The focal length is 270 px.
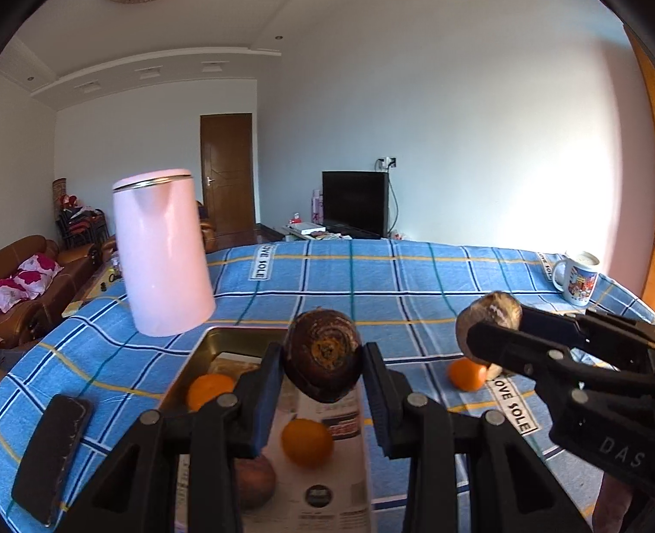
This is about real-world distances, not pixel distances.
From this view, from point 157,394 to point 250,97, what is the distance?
4741 millimetres

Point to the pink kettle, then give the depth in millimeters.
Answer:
(163, 255), 287 millimeters

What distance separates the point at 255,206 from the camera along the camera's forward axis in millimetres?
4431

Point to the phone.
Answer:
(53, 454)

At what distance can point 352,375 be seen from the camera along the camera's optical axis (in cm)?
10.9

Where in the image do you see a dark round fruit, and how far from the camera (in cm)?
[323, 358], 10.9 cm

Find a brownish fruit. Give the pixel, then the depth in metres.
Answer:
(254,480), 0.108 metres

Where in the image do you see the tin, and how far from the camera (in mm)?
(209, 346), 249 mm

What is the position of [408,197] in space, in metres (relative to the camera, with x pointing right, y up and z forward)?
(0.547, 0.465, 1.682)

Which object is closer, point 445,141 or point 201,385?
point 201,385

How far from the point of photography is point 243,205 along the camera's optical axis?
14.107 feet

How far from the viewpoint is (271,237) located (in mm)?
3905

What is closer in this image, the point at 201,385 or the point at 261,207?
the point at 201,385

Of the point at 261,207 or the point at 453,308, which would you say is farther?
the point at 261,207

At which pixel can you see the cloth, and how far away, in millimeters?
(373, 281), 437 millimeters

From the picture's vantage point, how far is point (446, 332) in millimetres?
317

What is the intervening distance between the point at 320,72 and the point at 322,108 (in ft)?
1.464

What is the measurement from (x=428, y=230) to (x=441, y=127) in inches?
26.11

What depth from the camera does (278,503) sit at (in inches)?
4.77

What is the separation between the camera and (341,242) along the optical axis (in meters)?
0.493

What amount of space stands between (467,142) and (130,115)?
435.5 cm

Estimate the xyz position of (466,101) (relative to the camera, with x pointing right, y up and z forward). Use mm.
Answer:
(780, 941, 1119)

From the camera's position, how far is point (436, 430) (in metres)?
0.061
